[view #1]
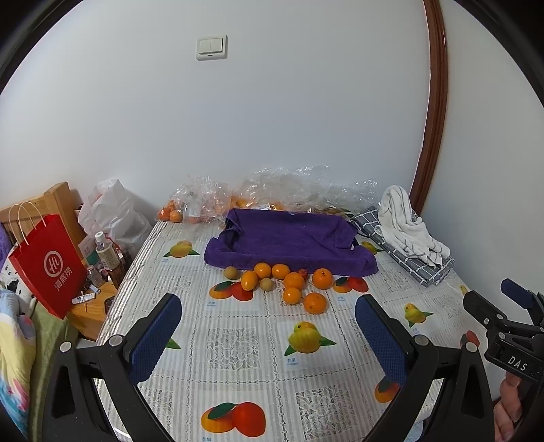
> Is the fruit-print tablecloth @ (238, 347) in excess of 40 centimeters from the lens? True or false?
False
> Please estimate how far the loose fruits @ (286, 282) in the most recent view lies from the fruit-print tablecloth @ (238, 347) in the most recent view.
Approx. 15.2 centimeters
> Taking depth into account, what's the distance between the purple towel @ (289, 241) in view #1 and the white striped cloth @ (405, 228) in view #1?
Approx. 32.5 centimeters
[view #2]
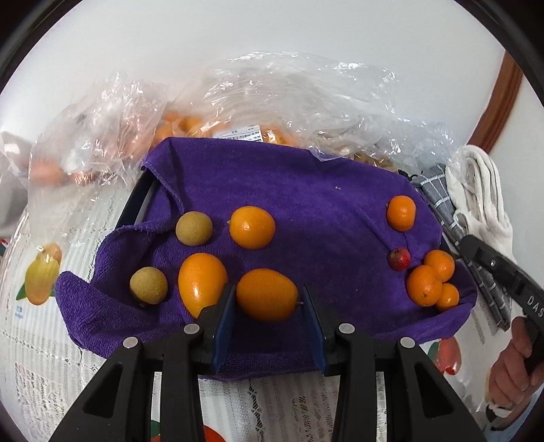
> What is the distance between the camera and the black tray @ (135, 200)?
Approx. 13.9 centimeters
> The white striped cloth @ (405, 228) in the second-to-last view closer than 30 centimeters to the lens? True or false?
False
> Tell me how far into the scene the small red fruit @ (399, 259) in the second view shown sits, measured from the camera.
Approx. 17.1 centimeters
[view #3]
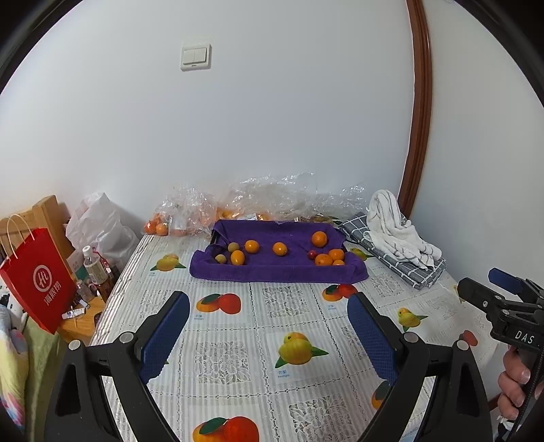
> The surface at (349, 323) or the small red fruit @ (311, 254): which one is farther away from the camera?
The small red fruit @ (311, 254)
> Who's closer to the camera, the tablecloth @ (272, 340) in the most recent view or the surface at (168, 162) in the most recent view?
The tablecloth @ (272, 340) in the most recent view
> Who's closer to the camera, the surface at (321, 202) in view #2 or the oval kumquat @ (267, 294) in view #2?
The oval kumquat @ (267, 294) in view #2
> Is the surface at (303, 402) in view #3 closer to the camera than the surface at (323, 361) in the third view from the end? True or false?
True
